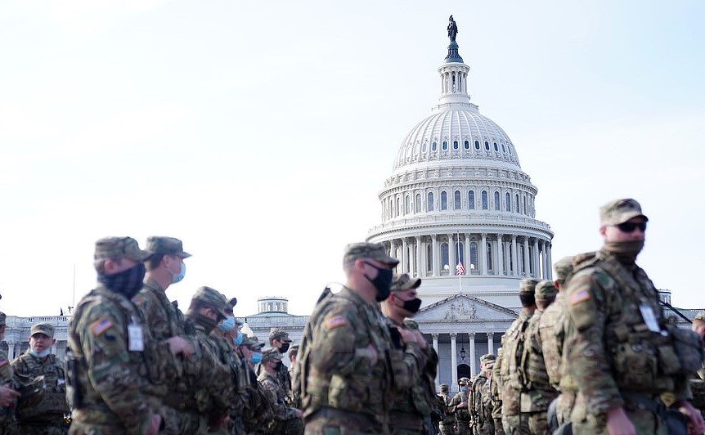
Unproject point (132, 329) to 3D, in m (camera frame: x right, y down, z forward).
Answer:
(-1.64, 0.84, 7.53)

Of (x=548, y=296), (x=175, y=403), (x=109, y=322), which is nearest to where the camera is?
(x=109, y=322)

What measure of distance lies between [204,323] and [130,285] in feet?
7.78

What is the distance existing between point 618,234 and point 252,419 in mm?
6105

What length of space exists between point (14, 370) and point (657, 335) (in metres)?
8.13

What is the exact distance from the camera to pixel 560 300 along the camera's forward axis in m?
8.11

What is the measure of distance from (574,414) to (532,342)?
328 cm

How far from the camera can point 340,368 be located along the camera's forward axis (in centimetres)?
766

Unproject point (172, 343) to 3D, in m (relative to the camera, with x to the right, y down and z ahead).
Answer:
(-1.43, 1.01, 8.08)

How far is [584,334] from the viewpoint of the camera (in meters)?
7.27

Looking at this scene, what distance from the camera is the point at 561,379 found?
784cm

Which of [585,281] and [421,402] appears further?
[421,402]

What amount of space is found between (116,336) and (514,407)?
5580 millimetres

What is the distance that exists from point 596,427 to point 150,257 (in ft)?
13.1

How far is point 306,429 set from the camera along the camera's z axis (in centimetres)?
805

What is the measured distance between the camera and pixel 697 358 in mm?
7533

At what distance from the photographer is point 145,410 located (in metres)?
7.31

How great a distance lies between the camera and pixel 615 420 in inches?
277

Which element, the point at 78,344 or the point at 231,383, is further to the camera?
the point at 231,383

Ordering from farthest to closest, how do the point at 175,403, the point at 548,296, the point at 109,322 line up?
the point at 548,296, the point at 175,403, the point at 109,322

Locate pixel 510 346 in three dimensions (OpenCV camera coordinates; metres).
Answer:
(1.80, 1.46, 11.53)

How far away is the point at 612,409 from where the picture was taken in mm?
7060

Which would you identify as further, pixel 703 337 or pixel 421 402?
pixel 703 337
